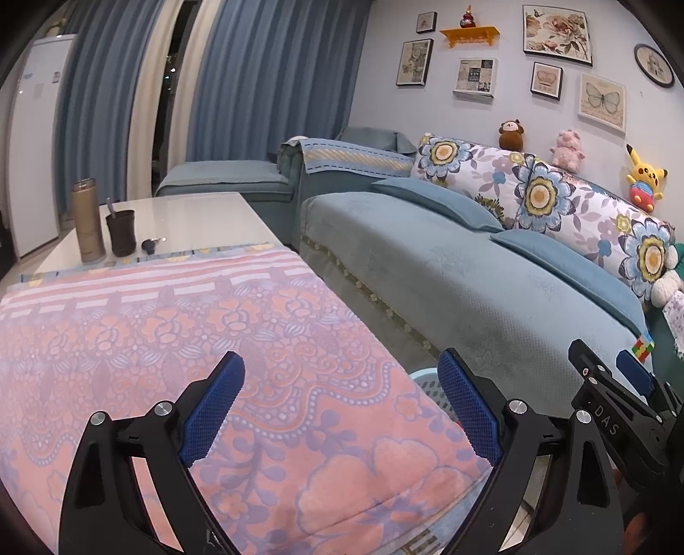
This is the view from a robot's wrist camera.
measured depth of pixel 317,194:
121.6 cm
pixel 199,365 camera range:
26.4 cm
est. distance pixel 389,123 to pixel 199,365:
219.0 cm
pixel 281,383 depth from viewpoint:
26.9 cm
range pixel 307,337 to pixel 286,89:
238.8 cm
